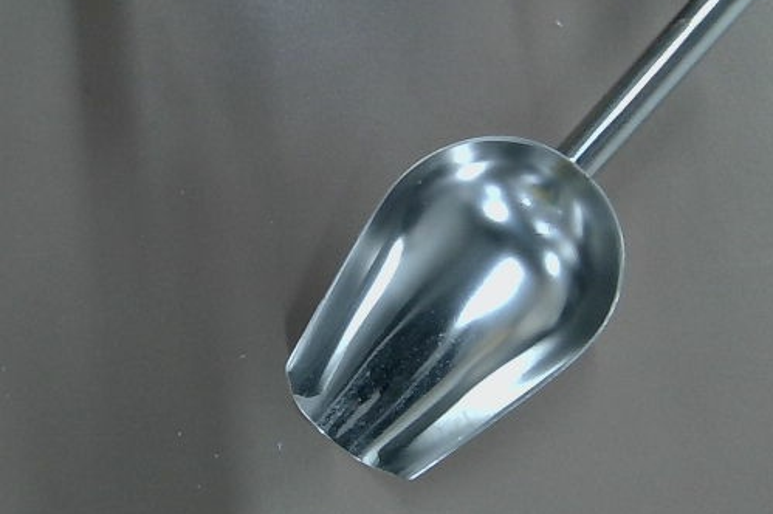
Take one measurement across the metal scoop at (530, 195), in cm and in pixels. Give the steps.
Real size ~ 7.7 cm
Opposite edges: (460, 143), (621, 264)
Size in pixels = sqrt((621 - 460)**2 + (264 - 143)**2) = 201 px
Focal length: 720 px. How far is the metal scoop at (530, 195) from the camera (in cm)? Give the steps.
Distance = focal length * real size / size in pixels = 720 * 7.7 / 201 = 27.6 cm
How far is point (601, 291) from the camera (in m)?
0.277
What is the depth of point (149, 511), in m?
0.315
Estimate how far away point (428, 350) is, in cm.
29.8
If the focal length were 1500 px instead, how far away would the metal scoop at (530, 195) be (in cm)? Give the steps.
Distance = focal length * real size / size in pixels = 1500 * 7.7 / 201 = 57.5 cm
